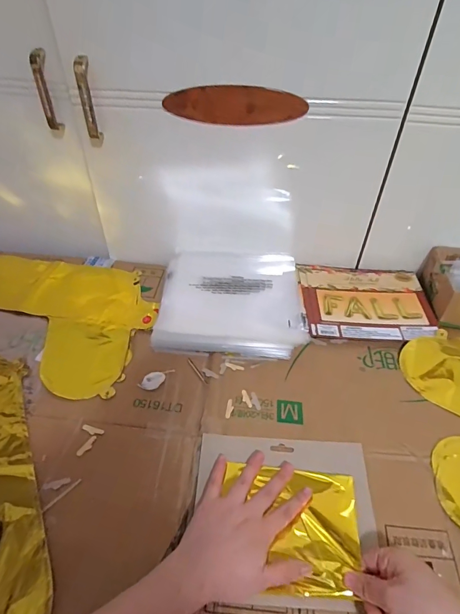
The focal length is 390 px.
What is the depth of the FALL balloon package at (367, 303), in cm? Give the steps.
Edge pixels: (302, 301), (430, 306)
Physical size ≈ 21.2 cm
Size in pixels = sqrt((430 - 302)^2 + (306 - 301)^2) = 128 px
Distance = focal length * physical size / size in pixels = 390 * 21.2 / 128 = 64.6 cm
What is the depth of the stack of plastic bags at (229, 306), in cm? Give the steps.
Edge pixels: (152, 332), (309, 336)
Physical size ≈ 25.0 cm
Size in pixels = sqrt((309 - 152)^2 + (336 - 332)^2) = 157 px
Distance = focal length * physical size / size in pixels = 390 * 25.0 / 157 = 62.1 cm
